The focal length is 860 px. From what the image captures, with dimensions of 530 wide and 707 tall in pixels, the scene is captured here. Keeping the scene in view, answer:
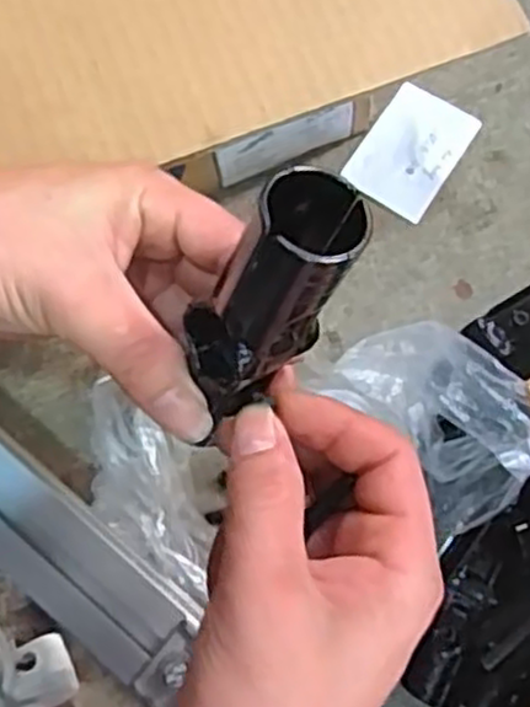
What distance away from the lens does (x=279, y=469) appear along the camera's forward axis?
0.898 ft

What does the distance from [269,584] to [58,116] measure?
0.650ft

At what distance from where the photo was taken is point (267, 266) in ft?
0.89

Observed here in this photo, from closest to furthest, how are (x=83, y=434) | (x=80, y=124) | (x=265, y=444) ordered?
(x=265, y=444) < (x=80, y=124) < (x=83, y=434)

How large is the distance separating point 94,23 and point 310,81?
9.3 centimetres

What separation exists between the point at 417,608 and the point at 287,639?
4.2 centimetres

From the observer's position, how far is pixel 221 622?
0.852 ft

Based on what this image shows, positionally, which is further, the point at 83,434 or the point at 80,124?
the point at 83,434

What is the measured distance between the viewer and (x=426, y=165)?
2.021ft

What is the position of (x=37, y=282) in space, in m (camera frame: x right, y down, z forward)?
(-0.070, -0.023, 0.273)

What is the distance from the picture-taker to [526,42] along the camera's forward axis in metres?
0.63

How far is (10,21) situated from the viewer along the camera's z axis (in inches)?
13.68

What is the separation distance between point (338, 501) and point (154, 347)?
0.08m

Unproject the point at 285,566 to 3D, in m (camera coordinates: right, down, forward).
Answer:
(0.007, 0.060, 0.258)

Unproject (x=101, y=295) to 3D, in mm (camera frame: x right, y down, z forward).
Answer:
(-52, -19, 281)

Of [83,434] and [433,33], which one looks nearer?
[433,33]

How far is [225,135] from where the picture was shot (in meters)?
0.33

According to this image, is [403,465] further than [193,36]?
No

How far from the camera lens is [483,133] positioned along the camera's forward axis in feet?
2.02

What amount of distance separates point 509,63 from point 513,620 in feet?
1.29

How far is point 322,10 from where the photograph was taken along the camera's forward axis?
0.34m

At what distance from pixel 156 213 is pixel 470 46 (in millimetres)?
150

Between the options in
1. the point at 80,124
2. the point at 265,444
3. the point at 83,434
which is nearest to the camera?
the point at 265,444
